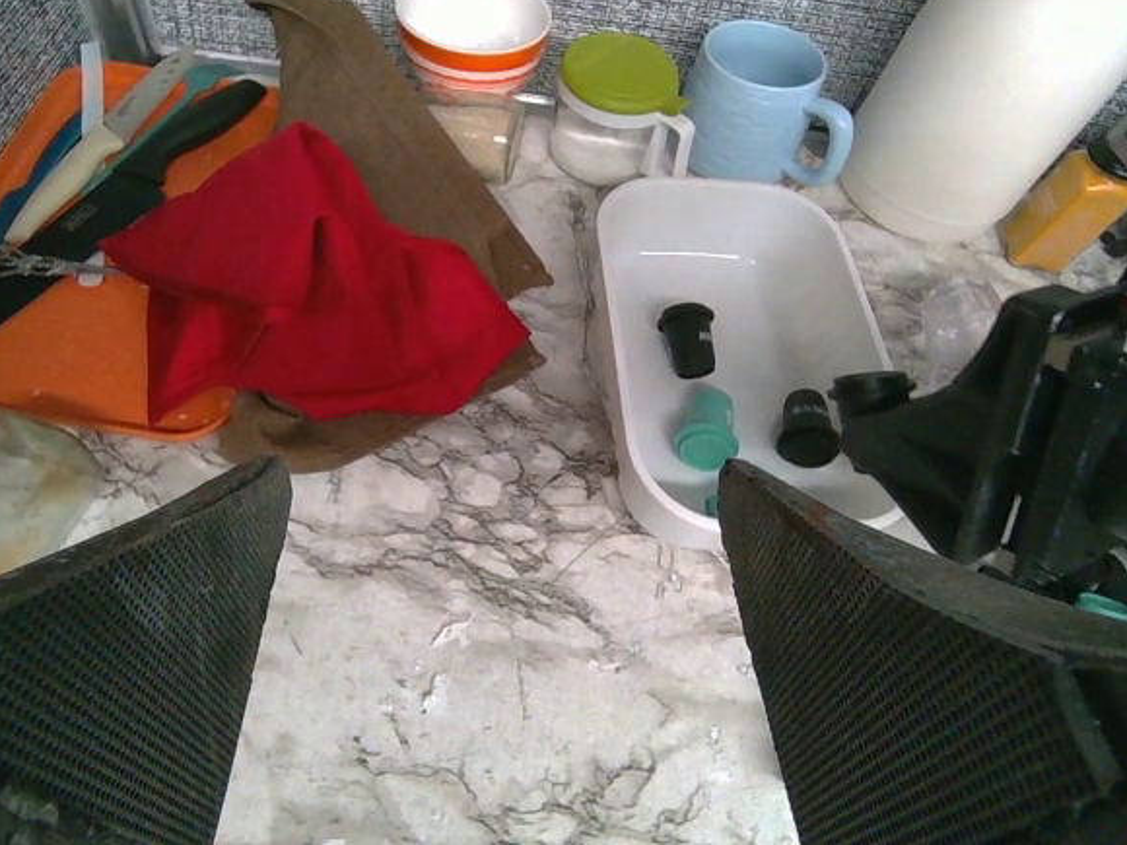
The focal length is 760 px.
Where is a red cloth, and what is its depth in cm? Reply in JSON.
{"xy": [290, 296], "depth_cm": 34.3}
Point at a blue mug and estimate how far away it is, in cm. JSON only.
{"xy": [756, 76], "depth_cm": 58.0}
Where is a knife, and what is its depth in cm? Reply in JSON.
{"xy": [109, 136], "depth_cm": 53.6}
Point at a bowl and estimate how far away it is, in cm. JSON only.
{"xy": [463, 20], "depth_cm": 58.9}
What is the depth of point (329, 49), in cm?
52.3
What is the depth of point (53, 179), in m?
0.510
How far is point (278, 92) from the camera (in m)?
0.548
